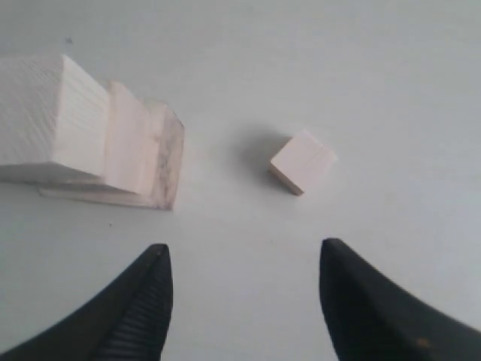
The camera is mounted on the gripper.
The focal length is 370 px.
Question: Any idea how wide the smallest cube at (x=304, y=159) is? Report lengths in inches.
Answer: 1.7 inches

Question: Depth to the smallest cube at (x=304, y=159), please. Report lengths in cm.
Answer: 29.8 centimetres

